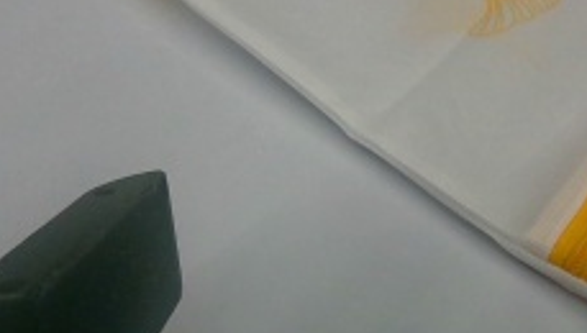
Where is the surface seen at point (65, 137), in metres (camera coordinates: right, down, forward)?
(-0.075, -0.009, 0.200)

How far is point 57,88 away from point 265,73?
0.075 m

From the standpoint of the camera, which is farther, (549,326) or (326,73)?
(326,73)

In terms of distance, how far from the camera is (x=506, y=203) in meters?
0.154

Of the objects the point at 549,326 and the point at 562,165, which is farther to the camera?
the point at 562,165

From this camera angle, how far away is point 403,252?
0.151 meters

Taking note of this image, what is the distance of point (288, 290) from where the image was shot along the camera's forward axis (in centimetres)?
14.8

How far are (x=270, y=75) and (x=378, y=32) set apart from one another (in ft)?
0.144

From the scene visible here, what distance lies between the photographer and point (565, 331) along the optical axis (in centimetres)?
12.8

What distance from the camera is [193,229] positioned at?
6.56 inches

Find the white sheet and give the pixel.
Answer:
(216, 331)

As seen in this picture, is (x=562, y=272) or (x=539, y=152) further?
(x=539, y=152)

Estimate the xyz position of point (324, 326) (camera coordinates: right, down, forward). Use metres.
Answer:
(0.008, 0.041, 0.139)

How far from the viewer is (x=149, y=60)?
223 mm

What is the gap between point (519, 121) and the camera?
17.5 cm

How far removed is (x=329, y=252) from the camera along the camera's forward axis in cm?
15.4

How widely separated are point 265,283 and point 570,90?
0.121 metres

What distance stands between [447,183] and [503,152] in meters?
0.022
